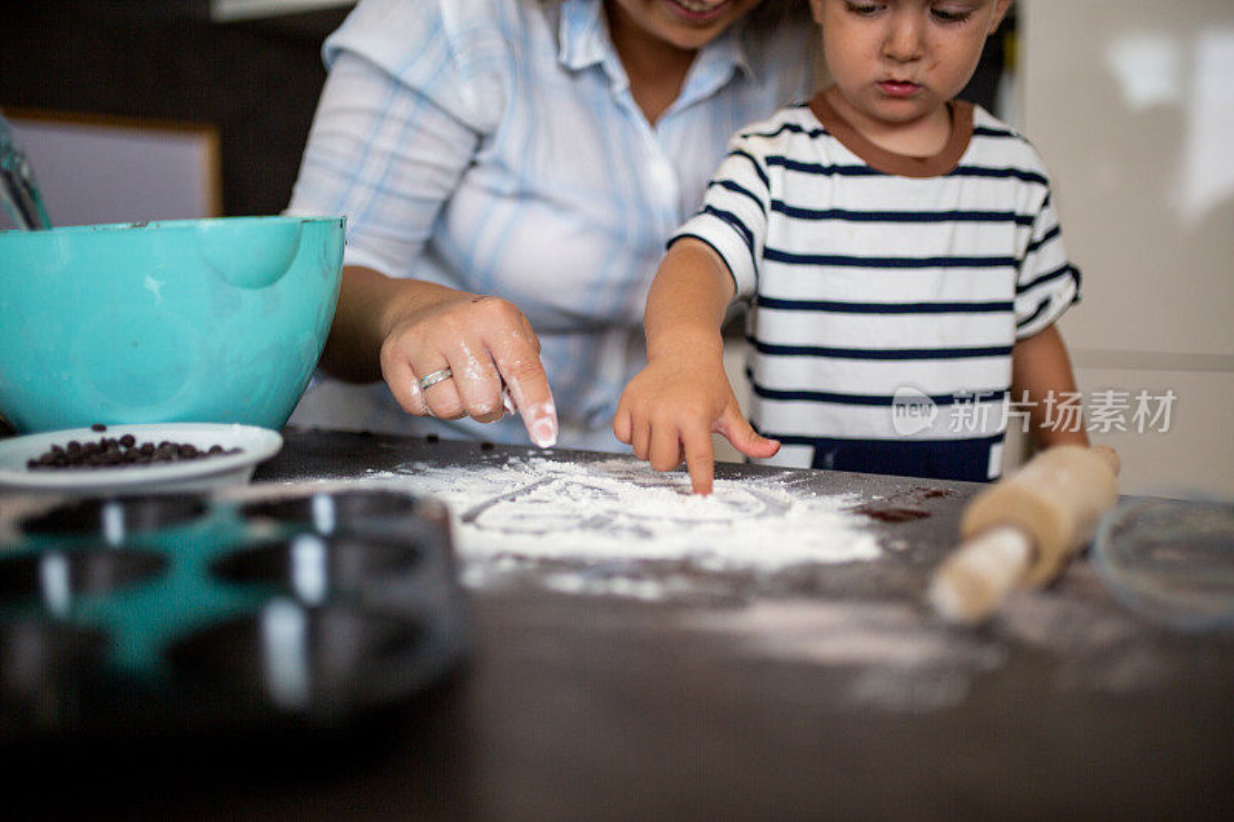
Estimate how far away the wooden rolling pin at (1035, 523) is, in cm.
38.8
